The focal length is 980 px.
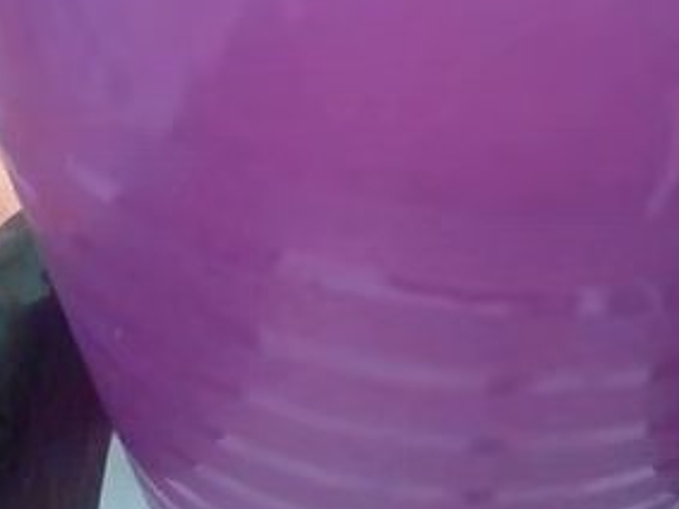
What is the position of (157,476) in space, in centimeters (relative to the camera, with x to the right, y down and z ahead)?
(-1.5, 1.8, 8.0)

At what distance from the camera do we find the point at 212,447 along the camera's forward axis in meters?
0.07

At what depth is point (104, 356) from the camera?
2.78 inches

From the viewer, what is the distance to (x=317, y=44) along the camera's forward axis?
0.05m

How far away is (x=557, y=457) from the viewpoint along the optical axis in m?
0.06

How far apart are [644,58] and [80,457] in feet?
0.17

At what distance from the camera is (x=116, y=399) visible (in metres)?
0.07

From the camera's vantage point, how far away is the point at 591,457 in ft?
0.21

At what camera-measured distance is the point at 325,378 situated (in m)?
0.06

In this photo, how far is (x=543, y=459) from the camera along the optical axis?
6.3cm

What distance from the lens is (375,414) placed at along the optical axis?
5.9 centimetres

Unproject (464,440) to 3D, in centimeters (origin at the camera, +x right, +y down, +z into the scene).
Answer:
(0.8, 1.1, 6.1)

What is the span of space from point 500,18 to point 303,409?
0.090 ft

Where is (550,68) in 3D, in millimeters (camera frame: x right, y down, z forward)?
(10, -9, 47)
